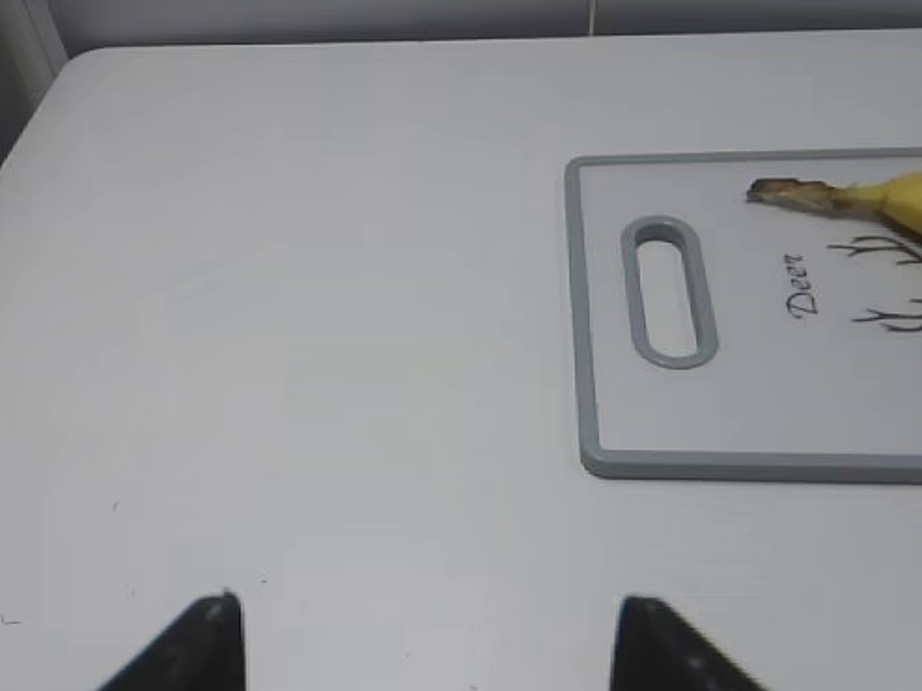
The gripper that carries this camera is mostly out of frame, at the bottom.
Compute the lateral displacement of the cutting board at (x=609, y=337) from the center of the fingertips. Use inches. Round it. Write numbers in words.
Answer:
right by four inches
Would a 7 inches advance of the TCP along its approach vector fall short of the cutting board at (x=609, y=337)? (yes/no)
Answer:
yes
